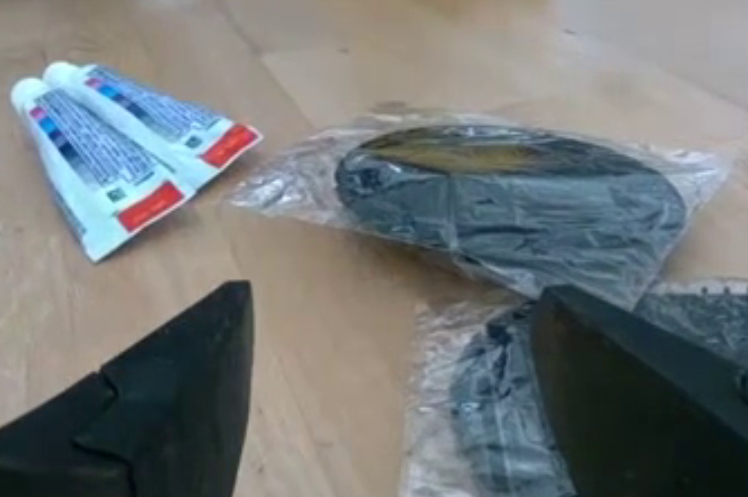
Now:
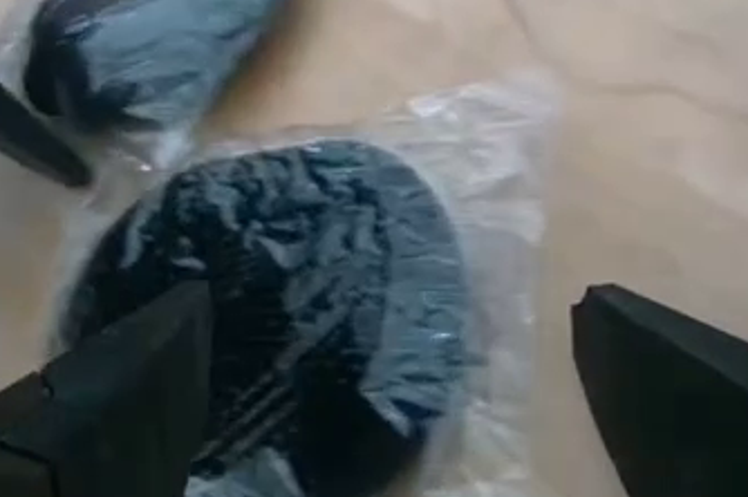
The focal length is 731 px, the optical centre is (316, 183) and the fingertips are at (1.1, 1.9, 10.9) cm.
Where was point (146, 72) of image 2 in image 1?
[583, 226]
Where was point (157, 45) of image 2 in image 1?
[585, 211]
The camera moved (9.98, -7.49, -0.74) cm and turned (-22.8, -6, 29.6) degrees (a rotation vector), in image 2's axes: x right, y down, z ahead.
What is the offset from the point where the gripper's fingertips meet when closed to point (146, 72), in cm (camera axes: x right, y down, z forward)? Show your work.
In image 1: (583, 226)
Lens distortion: small
Corrected for the turn = (583, 226) rotated by (22.8, 6, -29.6) degrees = (606, -253)
Disparity in x = 606 - 146 = 460 px
Pixels from centre = 606 - 316 = 290 px
Depth = (focal length · move right - pixels from centre · move ahead) / disparity = (731 · 9.98 - 290 · (-0.74)) / 460 = (7295.38 - (-214.6)) / 460 = 7509.98 / 460 = 16.3 cm
Right of the camera = (x - centre x) · depth / focal length = (146 - 316) · 16.3 / 731 = -3.8 cm
Down from the camera = (y - centre y) · depth / focal length = (72 - 183) · 16.3 / 731 = -2.5 cm
Offset = (right, down, depth) - fingertips = (-3.8, -2.5, 16.3) - (1.1, 1.9, 10.9) = (-4.9, -4.4, 5.4) cm
Between the fingers? no
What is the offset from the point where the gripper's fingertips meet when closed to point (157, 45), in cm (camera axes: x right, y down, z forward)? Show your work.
In image 1: (585, 211)
Lens distortion: small
Corrected for the turn = (585, 211) rotated by (22.8, 6, -29.6) degrees = (602, -272)
Disparity in x = 602 - 157 = 445 px
Pixels from centre = 602 - 316 = 286 px
Depth = (focal length · move right - pixels from centre · move ahead) / disparity = (731 · 9.98 - 286 · (-0.74)) / 445 = (7295.38 - (-211.64)) / 445 = 7507.02 / 445 = 16.9 cm
Right of the camera = (x - centre x) · depth / focal length = (157 - 316) · 16.9 / 731 = -3.7 cm
Down from the camera = (y - centre y) · depth / focal length = (45 - 183) · 16.9 / 731 = -3.2 cm
Offset = (right, down, depth) - fingertips = (-3.7, -3.2, 16.9) - (1.1, 1.9, 10.9) = (-4.8, -5.1, 6.0) cm
Between the fingers? no
